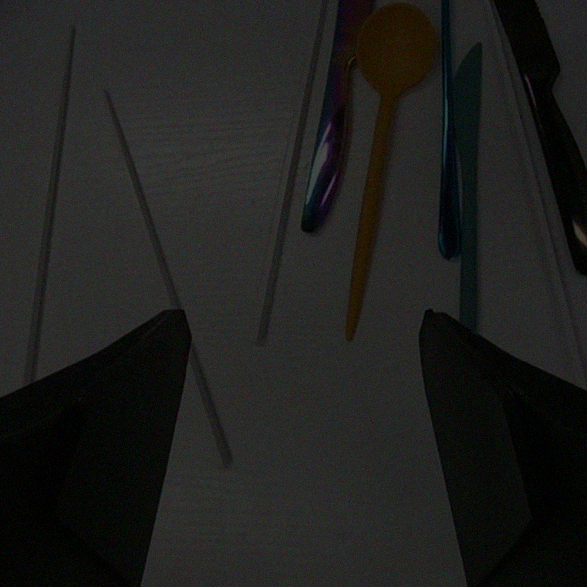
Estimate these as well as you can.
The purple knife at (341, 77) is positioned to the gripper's right.
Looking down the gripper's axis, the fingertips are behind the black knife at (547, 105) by 0.153 metres.
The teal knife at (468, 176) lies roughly 0.171 metres from the fingertips.
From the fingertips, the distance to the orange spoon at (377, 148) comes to 0.164 metres.
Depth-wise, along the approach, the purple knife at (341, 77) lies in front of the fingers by 0.185 metres.
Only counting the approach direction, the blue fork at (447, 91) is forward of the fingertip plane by 0.169 metres.
